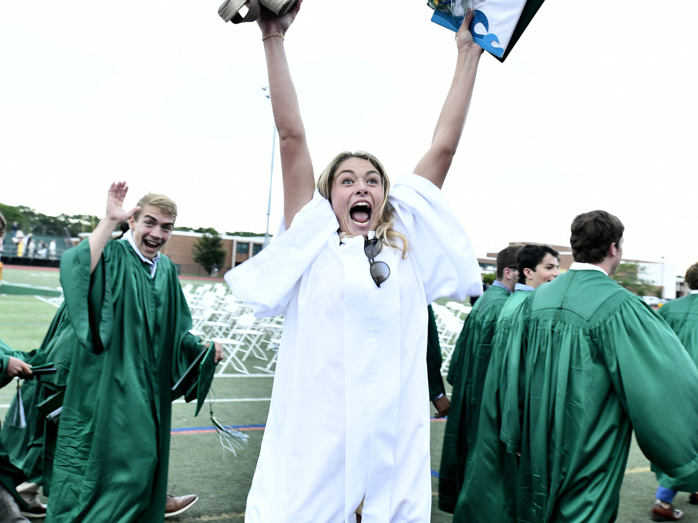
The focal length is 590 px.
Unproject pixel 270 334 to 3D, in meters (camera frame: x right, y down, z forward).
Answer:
(-1.77, 1.65, 13.52)

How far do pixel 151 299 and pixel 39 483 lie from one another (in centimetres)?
171

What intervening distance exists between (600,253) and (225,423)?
15.7 ft

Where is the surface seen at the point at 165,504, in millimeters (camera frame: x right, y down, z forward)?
(-1061, 1405, 3460)

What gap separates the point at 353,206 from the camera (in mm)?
1768

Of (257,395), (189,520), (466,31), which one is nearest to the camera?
(466,31)

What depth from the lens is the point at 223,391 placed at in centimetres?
801

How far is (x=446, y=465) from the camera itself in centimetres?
409

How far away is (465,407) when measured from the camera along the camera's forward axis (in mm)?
4057

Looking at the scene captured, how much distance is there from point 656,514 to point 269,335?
10.0 m

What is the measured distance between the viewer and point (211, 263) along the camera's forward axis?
54545 mm

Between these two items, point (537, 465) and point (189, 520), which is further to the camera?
point (189, 520)

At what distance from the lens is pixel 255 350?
11575 millimetres

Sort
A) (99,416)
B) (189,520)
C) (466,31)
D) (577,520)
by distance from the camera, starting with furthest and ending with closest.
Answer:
(189,520)
(99,416)
(577,520)
(466,31)

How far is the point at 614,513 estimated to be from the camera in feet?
8.73

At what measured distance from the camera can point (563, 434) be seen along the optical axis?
8.88ft

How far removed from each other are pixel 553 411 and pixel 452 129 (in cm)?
162

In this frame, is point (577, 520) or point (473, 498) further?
point (473, 498)

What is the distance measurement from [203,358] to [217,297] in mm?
11889

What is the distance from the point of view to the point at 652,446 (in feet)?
8.21

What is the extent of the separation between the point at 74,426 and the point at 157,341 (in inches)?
23.5

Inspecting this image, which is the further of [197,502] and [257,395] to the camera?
[257,395]

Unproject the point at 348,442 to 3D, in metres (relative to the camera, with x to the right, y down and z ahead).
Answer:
(0.00, 0.47, 1.54)
